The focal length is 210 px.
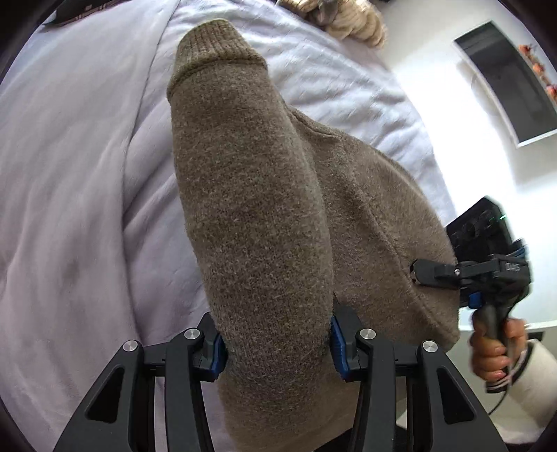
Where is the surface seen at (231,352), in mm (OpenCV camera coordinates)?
(-20, 48, 77)

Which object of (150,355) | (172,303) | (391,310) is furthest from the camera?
(172,303)

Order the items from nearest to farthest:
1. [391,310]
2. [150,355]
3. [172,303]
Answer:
1. [150,355]
2. [391,310]
3. [172,303]

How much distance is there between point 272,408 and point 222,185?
0.099m

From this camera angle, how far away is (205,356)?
0.220 feet

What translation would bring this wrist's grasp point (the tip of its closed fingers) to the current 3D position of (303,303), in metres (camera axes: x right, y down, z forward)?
(0.009, -0.009, -0.053)

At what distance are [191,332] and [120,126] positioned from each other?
0.229 metres

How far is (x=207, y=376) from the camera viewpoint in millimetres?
62

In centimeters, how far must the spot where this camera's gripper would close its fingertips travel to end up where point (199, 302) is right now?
9.0

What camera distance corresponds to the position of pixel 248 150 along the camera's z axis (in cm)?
7.7

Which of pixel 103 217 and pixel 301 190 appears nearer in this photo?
pixel 301 190

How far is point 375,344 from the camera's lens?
2.62 inches

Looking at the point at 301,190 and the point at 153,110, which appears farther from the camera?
the point at 153,110

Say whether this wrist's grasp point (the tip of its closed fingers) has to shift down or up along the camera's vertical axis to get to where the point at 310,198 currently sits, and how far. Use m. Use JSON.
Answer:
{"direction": "up", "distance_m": 0.050}

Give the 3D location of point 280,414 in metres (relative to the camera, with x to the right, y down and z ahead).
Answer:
(0.000, 0.085, 0.076)

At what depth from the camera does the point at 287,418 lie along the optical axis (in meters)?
0.076

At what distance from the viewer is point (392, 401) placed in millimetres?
41

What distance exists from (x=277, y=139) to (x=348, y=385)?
13.9 centimetres

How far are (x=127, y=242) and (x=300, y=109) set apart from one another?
29.0cm

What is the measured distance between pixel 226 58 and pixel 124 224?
167 mm

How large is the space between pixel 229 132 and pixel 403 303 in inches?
6.39

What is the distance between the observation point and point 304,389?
0.264 feet

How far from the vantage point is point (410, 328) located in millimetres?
141

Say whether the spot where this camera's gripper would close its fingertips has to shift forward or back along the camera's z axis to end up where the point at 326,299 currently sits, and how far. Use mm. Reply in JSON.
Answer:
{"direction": "back", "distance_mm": 45}

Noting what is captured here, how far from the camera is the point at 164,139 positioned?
0.604 feet

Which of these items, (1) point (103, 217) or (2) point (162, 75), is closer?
(1) point (103, 217)

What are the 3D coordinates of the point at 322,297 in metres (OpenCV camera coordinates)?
(0.017, 0.025, 0.083)
